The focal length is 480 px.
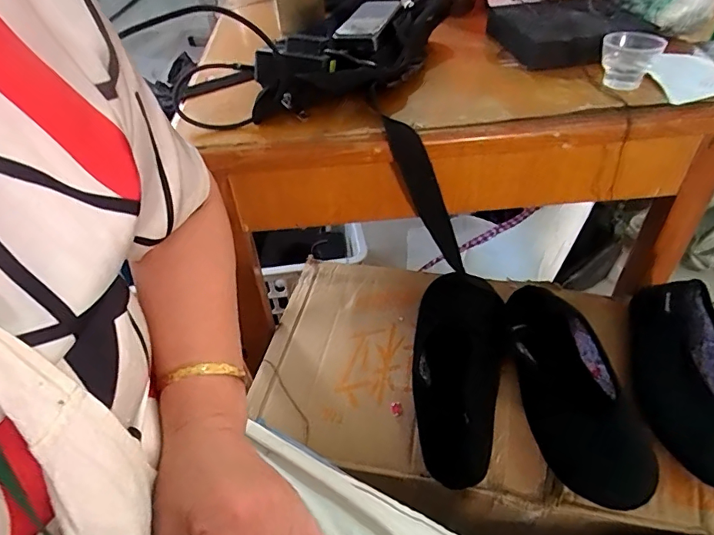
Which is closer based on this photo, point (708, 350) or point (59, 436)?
point (59, 436)

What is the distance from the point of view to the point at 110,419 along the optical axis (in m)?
0.216

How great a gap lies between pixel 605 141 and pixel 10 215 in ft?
1.603

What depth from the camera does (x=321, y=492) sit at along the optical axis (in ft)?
1.159

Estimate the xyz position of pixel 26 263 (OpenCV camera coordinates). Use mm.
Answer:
(-126, -2, 183)

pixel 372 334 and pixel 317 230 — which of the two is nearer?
pixel 372 334

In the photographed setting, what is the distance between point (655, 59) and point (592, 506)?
46.1 centimetres

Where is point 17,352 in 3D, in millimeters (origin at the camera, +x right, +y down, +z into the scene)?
(-124, 31, 175)

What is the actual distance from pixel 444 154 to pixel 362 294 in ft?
0.878

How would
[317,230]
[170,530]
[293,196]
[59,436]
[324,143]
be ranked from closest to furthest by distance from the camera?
[59,436] → [170,530] → [324,143] → [293,196] → [317,230]

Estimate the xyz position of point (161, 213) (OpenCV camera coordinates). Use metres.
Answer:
(-0.132, -0.037, 0.324)

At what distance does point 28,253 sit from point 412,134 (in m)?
0.359

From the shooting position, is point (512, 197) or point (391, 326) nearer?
point (512, 197)

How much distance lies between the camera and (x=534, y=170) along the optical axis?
503 mm

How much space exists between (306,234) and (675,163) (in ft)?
2.034

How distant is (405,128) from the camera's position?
469 millimetres

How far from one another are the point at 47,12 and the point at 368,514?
341mm

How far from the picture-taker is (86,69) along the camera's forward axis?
0.207m

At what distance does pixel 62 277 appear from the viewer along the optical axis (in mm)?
190

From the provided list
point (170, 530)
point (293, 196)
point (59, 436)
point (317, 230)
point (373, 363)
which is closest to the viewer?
point (59, 436)

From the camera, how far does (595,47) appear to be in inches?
19.80

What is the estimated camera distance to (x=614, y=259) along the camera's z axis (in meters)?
0.995

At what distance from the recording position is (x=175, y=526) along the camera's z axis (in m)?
0.266
